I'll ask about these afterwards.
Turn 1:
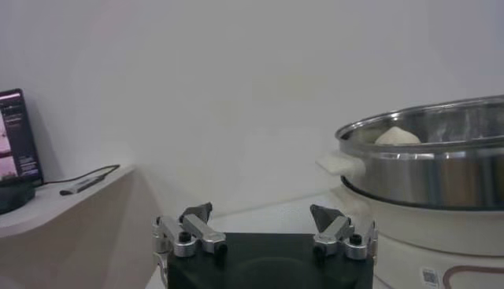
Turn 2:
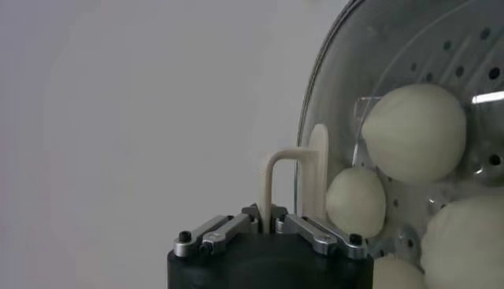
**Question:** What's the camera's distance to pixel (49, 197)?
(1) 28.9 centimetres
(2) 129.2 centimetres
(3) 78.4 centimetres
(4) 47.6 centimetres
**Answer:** 4

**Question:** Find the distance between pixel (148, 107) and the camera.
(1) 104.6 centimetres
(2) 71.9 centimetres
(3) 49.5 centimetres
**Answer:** 3

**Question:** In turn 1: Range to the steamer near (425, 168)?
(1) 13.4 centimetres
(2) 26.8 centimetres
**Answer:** 2

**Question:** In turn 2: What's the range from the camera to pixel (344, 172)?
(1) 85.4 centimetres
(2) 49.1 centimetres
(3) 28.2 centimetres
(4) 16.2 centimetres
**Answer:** 3

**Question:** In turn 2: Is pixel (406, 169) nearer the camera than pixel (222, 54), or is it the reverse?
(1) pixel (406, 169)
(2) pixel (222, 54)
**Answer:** 1

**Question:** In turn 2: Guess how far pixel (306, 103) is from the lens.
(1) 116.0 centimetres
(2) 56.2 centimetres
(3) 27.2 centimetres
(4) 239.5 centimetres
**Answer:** 3

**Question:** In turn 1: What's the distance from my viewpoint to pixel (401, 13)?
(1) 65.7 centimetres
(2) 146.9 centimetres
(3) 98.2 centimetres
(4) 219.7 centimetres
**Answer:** 1

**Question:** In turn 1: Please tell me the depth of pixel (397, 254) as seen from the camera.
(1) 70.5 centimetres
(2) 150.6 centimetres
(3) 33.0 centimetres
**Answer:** 3

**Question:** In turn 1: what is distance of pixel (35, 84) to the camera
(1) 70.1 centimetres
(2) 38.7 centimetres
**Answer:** 1

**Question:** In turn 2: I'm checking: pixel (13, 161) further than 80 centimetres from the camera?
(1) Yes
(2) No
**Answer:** 2

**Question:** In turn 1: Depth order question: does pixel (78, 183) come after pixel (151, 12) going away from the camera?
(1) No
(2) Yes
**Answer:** 1

